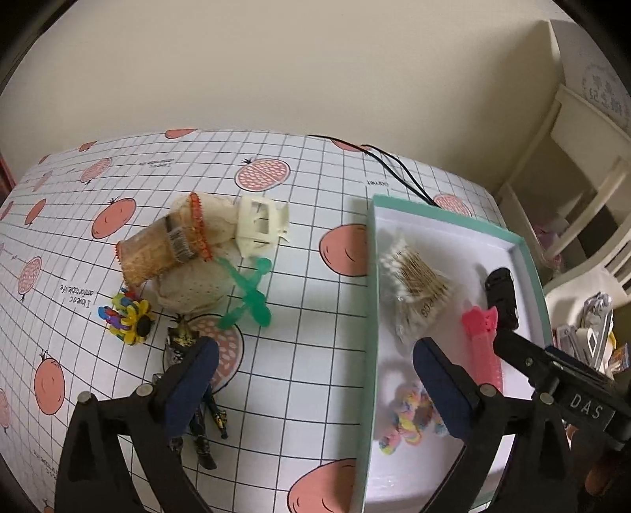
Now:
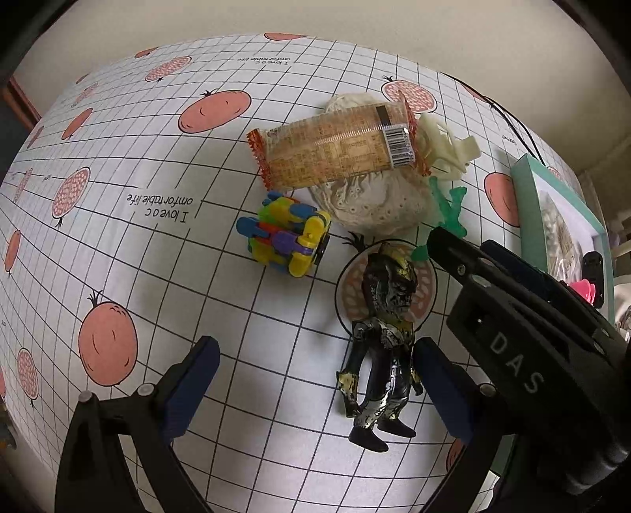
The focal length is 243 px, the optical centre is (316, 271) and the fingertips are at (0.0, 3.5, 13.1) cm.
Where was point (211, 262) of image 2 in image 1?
[100, 335]
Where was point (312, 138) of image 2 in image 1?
[138, 248]
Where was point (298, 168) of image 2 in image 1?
[132, 270]
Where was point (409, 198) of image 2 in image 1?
[199, 282]
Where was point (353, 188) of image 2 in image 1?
[164, 280]
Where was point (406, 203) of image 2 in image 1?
[196, 287]
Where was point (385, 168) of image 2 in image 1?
[176, 263]
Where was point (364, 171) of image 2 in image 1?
[164, 268]
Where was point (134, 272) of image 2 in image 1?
[63, 339]
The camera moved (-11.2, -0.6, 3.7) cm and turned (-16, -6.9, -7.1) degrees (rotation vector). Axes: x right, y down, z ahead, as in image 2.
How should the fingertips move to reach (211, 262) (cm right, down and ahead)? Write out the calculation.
Same point in image 1: (100, 335)
Lens distortion: too large to triangulate
Depth by eye ≈ 13.4 cm
Right of the camera ≈ -6.3 cm
Down from the camera ≈ -0.5 cm
Offset = (right, down, depth) - fingertips = (-6.3, -0.5, 13.4) - (0.0, 3.5, 13.1) = (-6.3, -4.0, 0.3) cm
Between the fingers? no
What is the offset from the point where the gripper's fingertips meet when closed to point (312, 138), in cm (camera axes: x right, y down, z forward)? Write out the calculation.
Same point in image 1: (138, 248)
Lens distortion: too large to triangulate
Depth by eye ≈ 11.1 cm
Right of the camera ≈ -0.2 cm
Down from the camera ≈ -6.8 cm
Offset = (right, down, depth) - fingertips = (-0.2, -6.8, 11.1) - (0.0, 3.5, 13.1) = (-0.2, -10.3, -2.0) cm
Between the fingers? no
